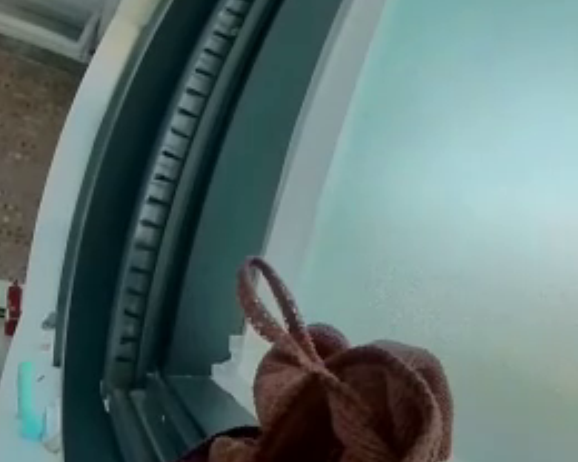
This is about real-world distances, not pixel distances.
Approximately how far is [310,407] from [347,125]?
178 mm

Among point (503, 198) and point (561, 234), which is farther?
point (503, 198)

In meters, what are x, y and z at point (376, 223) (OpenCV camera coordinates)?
(0.045, -0.005, 0.172)

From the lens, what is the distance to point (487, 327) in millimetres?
107

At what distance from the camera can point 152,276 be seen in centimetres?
22.0

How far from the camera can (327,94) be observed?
0.808ft

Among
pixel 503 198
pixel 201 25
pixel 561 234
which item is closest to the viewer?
pixel 561 234

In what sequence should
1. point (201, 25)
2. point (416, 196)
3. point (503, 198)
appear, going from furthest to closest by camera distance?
point (201, 25), point (416, 196), point (503, 198)

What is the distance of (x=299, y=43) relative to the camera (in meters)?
0.248

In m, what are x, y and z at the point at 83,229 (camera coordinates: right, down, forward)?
(-0.142, -0.006, 0.232)

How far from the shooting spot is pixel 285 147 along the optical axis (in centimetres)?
25.2

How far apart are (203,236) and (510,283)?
18.3cm

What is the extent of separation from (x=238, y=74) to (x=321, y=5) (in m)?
0.090

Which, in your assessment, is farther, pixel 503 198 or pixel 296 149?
pixel 296 149

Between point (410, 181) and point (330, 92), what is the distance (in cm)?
11.5

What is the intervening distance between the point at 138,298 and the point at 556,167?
0.238m

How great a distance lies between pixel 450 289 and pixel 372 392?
64mm

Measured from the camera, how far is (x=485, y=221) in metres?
0.122

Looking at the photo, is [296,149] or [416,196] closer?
[416,196]

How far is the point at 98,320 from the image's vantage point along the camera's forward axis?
232 millimetres

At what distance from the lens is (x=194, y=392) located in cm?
20.2

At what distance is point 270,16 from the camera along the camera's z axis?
0.238m

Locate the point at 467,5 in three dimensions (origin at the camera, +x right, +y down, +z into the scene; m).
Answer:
(0.093, -0.139, 0.170)
